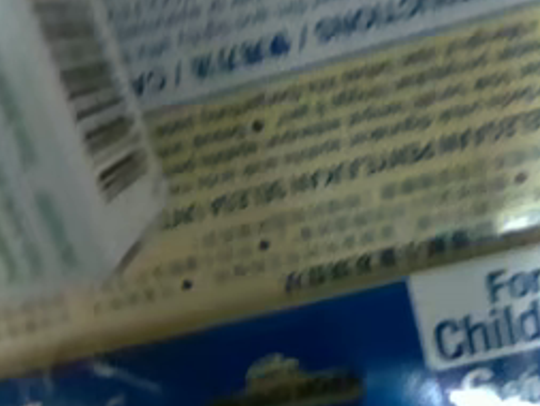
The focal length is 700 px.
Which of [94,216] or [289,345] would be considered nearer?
[94,216]

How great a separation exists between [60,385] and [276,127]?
1.71 inches

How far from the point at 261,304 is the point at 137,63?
32 mm

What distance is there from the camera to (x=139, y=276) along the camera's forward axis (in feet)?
0.281

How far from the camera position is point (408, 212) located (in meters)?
0.081

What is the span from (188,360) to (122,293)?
0.012m

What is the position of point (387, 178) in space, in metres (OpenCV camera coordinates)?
(0.014, -0.003, 0.080)

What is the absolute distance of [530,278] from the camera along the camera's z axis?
0.268 feet

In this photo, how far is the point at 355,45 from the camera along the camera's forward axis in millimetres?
78

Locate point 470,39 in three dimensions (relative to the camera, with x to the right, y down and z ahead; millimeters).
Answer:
(23, -18, 77)

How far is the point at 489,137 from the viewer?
79 millimetres

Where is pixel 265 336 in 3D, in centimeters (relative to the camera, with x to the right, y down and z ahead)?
(0.0, 1.7, 8.6)

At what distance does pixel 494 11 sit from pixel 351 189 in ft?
0.084

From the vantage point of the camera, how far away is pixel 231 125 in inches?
3.14

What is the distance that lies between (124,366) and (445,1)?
59 millimetres

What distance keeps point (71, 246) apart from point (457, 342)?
0.163ft

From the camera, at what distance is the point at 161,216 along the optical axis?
3.26 inches

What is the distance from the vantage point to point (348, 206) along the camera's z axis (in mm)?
81

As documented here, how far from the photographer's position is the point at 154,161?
80 mm
